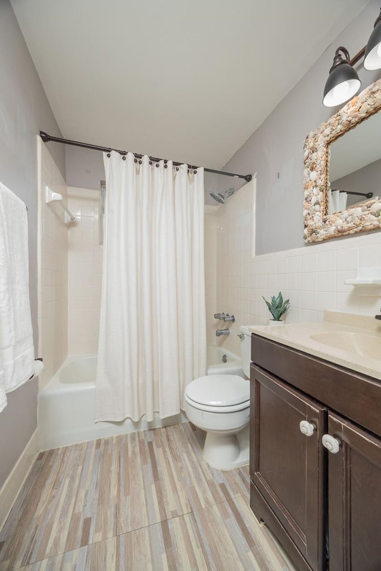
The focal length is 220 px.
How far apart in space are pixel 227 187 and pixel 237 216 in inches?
16.4

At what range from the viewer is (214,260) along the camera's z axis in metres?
2.62

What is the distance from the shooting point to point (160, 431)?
1.63 m

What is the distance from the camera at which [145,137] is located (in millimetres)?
1922

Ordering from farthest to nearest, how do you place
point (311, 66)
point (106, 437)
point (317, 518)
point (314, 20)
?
point (106, 437)
point (311, 66)
point (314, 20)
point (317, 518)

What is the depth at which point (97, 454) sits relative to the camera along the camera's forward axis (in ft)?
4.60

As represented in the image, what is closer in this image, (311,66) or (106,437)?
(311,66)

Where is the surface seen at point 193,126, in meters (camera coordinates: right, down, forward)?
(0.03, -1.28, 1.78)

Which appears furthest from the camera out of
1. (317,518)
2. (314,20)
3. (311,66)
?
(311,66)

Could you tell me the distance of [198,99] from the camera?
60.1 inches

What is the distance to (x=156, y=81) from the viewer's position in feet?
4.58

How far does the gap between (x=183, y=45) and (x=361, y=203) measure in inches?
49.0

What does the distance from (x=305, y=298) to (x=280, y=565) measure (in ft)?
3.79

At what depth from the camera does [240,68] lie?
1.31m

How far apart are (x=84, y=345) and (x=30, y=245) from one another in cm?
122

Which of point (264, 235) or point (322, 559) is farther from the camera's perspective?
point (264, 235)

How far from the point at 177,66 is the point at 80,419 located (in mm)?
2304

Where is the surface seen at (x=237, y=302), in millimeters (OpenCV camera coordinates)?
(451, 162, 2107)

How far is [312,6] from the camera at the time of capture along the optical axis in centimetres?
102

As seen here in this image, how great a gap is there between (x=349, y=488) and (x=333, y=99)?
150 centimetres

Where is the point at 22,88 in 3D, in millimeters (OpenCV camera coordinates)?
(-898, -1057, 1186)

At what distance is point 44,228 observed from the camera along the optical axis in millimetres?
1513

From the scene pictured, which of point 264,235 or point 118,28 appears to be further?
point 264,235
